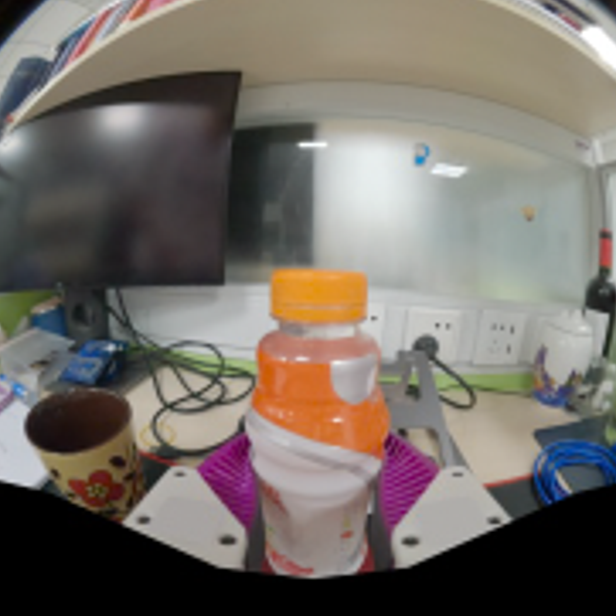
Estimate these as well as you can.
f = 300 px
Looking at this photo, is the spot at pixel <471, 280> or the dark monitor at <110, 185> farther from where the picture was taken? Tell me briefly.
Probably the spot at pixel <471, 280>.
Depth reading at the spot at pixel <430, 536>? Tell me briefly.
5.6 centimeters or so.
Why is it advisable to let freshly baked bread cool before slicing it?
Cooling allows the crumb to set, so the bread slices cleanly without becoming gummy.
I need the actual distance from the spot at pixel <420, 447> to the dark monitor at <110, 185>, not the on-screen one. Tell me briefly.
Estimated: 52.0 centimeters.
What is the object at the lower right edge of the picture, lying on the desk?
A coil of blue cable
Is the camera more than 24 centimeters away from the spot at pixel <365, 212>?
Yes.
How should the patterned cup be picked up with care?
It should be grasped gently around its sides and kept upright in case it contains liquid.
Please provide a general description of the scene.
The photo shows a cluttered desk beneath a shelf, with a bottle of orange drink held in front of the camera by a gripper with purple fingers. Behind it are a monitor, a patterned cup, tangled black cables and wall sockets. A white jar, a dark bottle with a red top and a coil of blue cable are on the right.
